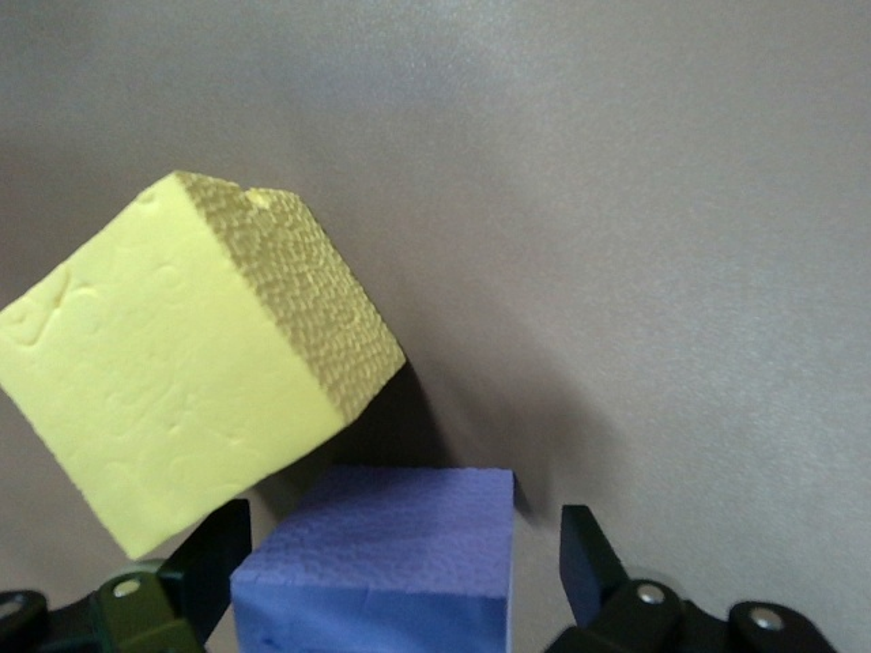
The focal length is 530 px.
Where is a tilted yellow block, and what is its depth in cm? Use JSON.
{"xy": [192, 369], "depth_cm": 10.1}
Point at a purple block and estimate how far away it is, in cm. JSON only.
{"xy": [380, 544], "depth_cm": 12.2}
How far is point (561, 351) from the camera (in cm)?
15.0
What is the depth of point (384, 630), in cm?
10.8
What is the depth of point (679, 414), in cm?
14.8
